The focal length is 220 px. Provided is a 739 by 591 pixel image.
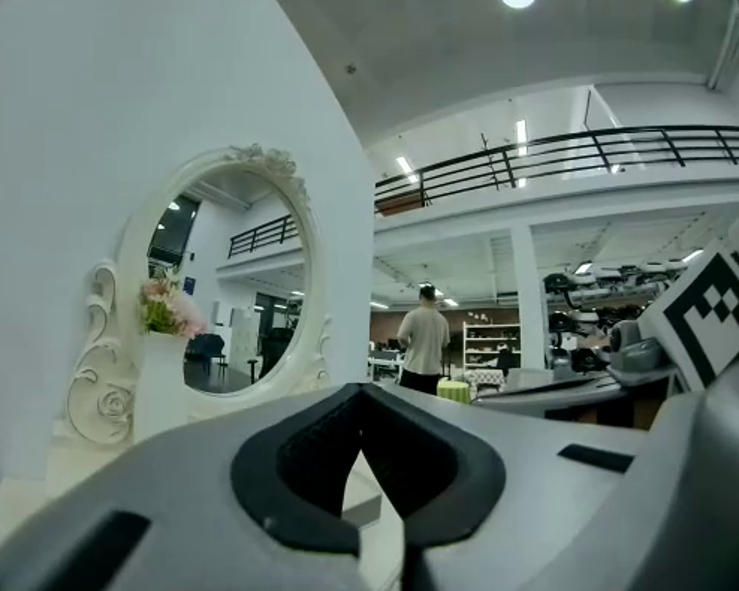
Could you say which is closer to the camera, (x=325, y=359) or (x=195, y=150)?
(x=195, y=150)

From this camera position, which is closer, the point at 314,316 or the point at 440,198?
the point at 314,316

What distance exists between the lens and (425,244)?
2.917 m

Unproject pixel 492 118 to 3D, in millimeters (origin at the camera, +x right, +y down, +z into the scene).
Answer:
(2381, -3255, 3234)

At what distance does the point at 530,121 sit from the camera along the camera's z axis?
310.9 centimetres

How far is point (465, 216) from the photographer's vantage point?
2.504 metres

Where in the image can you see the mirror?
(231, 289)

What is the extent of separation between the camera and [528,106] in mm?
2886

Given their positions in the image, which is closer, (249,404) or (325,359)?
(249,404)

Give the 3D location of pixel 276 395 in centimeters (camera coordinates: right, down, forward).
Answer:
(-23.5, 26.0, 53.1)

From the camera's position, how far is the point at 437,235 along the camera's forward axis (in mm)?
2676

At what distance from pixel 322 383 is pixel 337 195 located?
68.1cm

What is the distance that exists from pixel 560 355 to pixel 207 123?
118.14 inches

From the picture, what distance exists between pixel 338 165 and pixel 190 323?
0.818 metres

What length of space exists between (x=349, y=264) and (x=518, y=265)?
2.089 m

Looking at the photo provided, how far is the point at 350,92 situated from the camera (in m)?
3.144

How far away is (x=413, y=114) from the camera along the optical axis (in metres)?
3.121

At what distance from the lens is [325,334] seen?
706 mm
